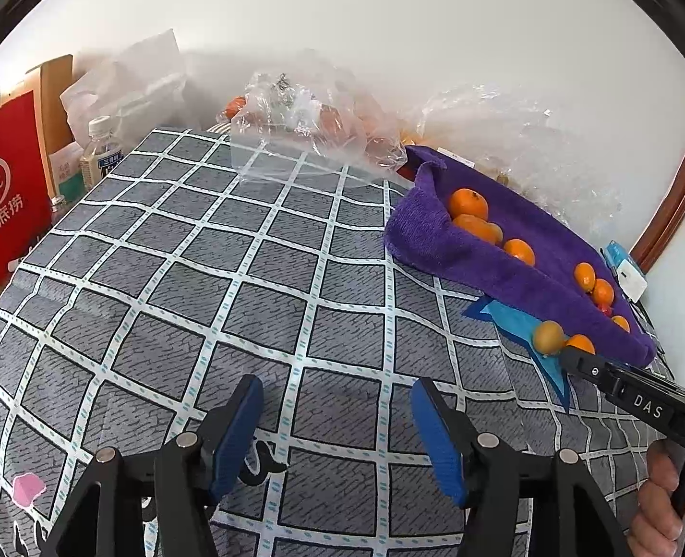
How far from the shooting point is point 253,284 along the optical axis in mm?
153

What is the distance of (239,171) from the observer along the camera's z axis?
9.12 inches

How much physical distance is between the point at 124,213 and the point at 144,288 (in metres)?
0.081

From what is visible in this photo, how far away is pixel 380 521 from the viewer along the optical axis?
0.083 meters

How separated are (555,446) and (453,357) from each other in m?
0.094

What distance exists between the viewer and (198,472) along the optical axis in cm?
5.6

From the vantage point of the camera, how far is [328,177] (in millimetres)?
260

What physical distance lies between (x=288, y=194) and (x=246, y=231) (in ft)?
0.206

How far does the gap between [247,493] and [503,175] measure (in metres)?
0.501

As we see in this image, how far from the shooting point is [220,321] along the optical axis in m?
0.131

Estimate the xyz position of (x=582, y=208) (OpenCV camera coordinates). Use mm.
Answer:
(442, -143, 404)

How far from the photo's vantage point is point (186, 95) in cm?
41.9

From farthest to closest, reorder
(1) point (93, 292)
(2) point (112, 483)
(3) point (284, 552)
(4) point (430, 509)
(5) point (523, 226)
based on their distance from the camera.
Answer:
(5) point (523, 226) > (1) point (93, 292) > (4) point (430, 509) > (3) point (284, 552) > (2) point (112, 483)

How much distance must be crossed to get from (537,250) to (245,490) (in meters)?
0.375

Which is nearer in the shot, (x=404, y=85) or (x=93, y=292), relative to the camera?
(x=93, y=292)

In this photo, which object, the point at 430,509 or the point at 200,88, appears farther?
the point at 200,88

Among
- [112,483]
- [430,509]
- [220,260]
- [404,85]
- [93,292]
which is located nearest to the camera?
[112,483]

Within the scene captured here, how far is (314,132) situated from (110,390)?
0.283 m

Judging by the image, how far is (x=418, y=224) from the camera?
19.0 centimetres

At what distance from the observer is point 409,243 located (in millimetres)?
195

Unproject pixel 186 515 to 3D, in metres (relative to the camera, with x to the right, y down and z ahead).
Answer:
(-0.033, 0.049, 0.040)

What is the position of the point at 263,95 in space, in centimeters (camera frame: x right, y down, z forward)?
(-8.2, -19.8, 26.6)
